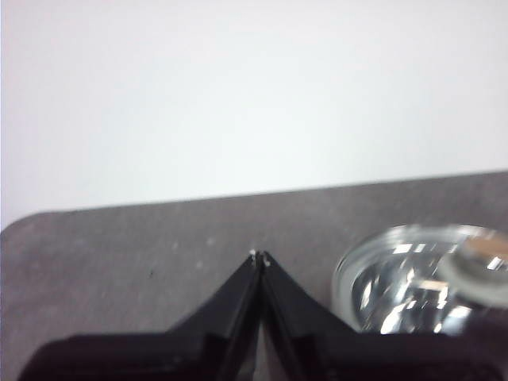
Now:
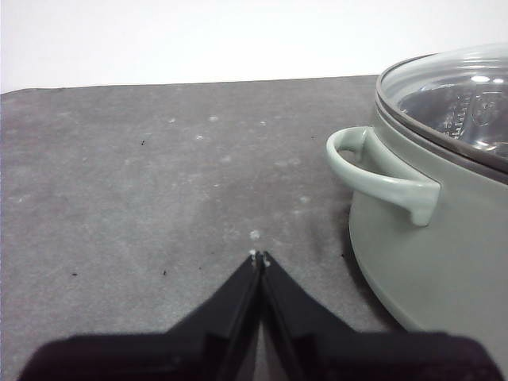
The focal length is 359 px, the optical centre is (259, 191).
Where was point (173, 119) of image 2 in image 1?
[175, 244]
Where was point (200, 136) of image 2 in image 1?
[200, 264]
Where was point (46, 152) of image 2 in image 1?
[68, 289]
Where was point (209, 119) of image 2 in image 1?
[207, 243]
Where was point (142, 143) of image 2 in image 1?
[150, 274]
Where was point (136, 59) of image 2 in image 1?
[141, 184]
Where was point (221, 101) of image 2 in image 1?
[216, 220]
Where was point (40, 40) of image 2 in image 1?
[59, 174]
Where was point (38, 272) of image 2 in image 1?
out of view
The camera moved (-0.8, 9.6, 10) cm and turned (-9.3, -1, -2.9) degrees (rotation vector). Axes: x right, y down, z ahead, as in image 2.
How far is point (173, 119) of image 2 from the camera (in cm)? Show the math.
In image 1: (175, 244)
Lens distortion: small
Corrected for the turn = (175, 244) rotated by (9.3, 1, 2.9) degrees = (181, 181)
Disparity in y = 181 − 119 = 62 px
Pixels from centre = 181 − 191 = -10 px
Depth = (focal length × move down − pixels from centre × move ahead) / disparity = (359 × 9.6 − (-10) × 10) / 62 = (3446.4 − (-100)) / 62 = 3546.4 / 62 = 57.2 cm
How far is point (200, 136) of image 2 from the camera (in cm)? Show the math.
In image 1: (200, 264)
Lens distortion: small
Corrected for the turn = (200, 264) rotated by (9.3, 1, 2.9) degrees = (205, 202)
Disparity in y = 202 − 136 = 66 px
Pixels from centre = 202 − 191 = 11 px
Depth = (focal length × move down − pixels from centre × move ahead) / disparity = (359 × 9.6 − 11 × 10) / 66 = (3446.4 − 110) / 66 = 3336.4 / 66 = 50.6 cm
